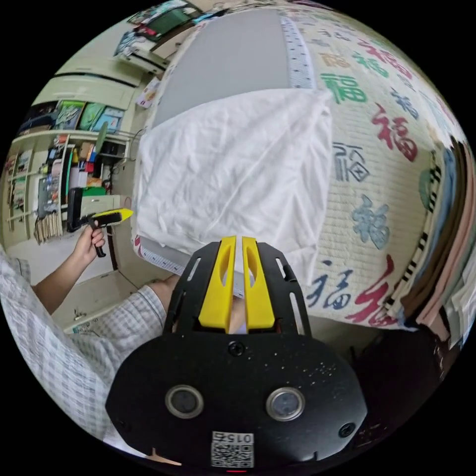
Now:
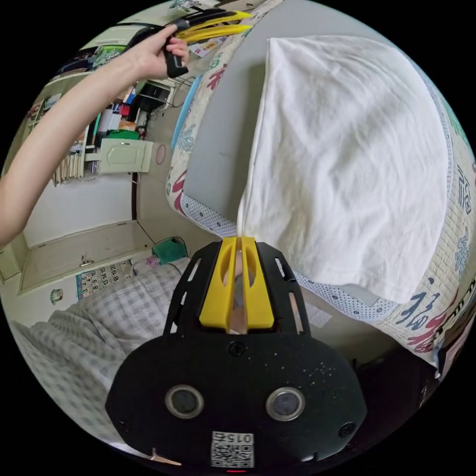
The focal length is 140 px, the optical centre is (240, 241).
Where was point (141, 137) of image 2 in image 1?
[108, 191]
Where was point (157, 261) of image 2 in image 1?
hidden
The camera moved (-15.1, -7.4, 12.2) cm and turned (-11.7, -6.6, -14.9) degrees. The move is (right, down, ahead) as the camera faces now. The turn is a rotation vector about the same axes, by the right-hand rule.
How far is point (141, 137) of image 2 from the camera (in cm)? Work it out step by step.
In image 1: (108, 191)
Lens distortion: too large to triangulate
Depth ~ 136.1 cm
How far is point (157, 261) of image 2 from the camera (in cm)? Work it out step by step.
In image 1: hidden, so can't triangulate
Depth ~ 113.5 cm
